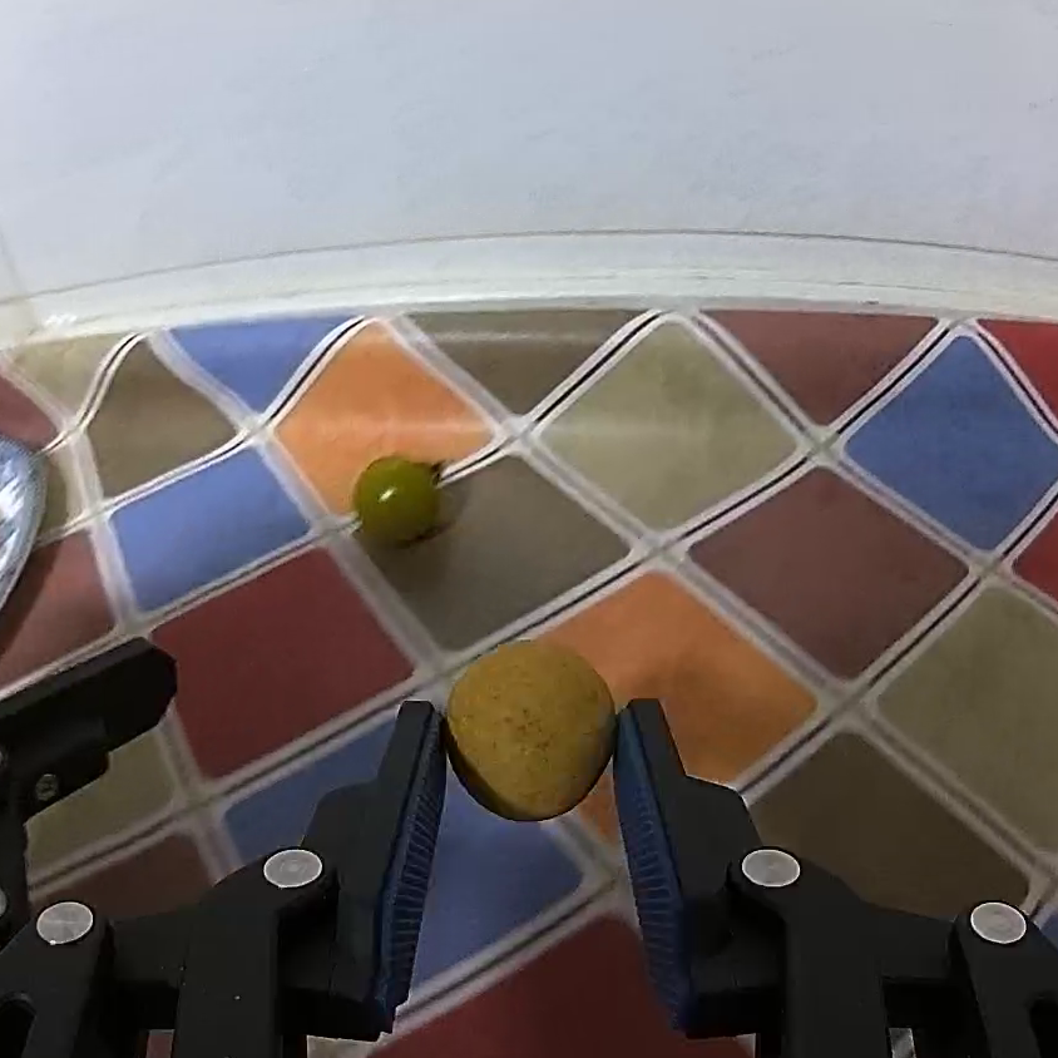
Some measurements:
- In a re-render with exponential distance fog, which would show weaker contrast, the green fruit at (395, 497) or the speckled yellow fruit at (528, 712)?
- The green fruit.
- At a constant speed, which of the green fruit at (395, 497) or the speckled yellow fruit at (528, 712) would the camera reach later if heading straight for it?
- The green fruit.
